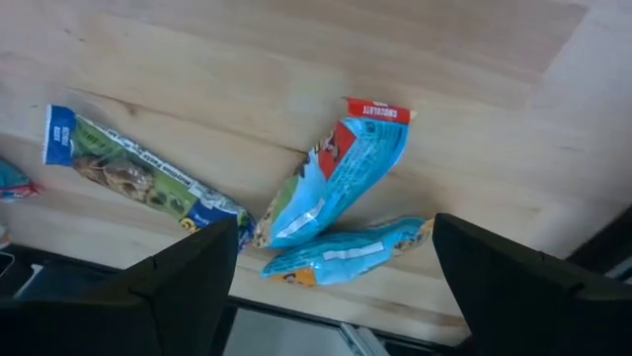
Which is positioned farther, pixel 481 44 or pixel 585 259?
pixel 585 259

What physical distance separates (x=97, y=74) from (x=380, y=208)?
0.557ft

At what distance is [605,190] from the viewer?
16.1 centimetres

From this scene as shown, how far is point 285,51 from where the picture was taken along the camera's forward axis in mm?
141

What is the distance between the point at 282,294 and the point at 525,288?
9.36 inches

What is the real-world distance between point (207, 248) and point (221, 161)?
116mm

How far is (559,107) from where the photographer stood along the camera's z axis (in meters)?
0.14

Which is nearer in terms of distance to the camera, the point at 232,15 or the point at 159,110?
the point at 232,15

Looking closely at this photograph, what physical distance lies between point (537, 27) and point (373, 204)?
0.373 ft

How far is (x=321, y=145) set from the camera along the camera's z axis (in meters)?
0.16

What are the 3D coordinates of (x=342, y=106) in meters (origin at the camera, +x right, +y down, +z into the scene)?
(0.013, -0.034, 0.154)

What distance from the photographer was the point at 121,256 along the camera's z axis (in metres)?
0.28

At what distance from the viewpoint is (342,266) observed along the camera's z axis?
192 mm

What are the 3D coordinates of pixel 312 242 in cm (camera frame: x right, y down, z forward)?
(-0.1, 4.0, 19.6)

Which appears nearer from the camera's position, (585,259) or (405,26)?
(405,26)

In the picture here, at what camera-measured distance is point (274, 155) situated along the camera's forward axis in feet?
0.59

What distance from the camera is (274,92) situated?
15.5 centimetres
